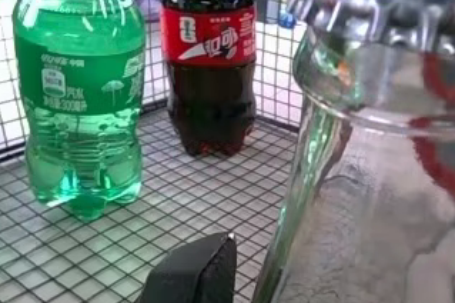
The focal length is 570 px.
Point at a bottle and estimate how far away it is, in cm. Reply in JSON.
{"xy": [79, 23], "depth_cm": 26.0}
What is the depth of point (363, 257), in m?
0.08
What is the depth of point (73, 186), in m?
0.30
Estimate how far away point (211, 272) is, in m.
0.09
